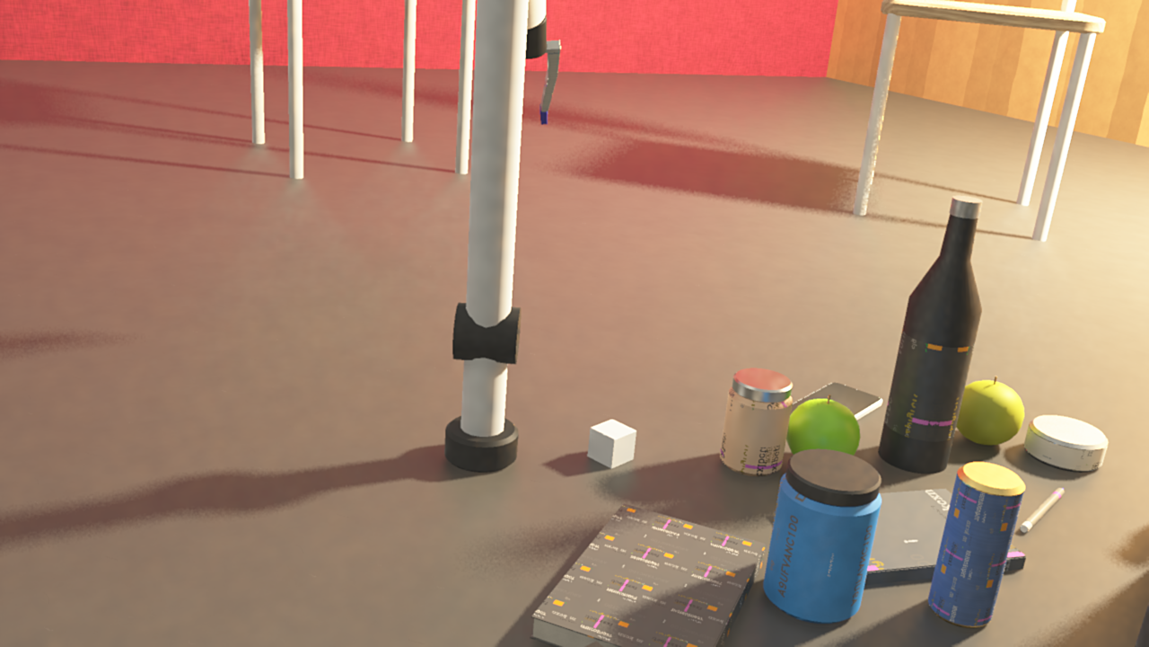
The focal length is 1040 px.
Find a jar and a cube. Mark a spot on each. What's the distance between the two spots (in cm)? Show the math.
Jar: pixel (822, 536), depth ~ 83.7 cm
Cube: pixel (611, 443), depth ~ 109.1 cm
Gap across the image ~ 16.7 cm
Depth gap = 109.1 - 83.7 = 25.4 cm
Total distance = sqrt(gap across the image**2 + depth gap**2) = sqrt(16.7**2 + 25.4**2) = 30.4 cm
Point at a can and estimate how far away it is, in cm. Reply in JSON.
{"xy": [1065, 443], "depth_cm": 117.3}
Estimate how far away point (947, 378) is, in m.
1.11
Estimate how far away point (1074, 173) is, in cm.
306.8
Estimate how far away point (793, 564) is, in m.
0.86
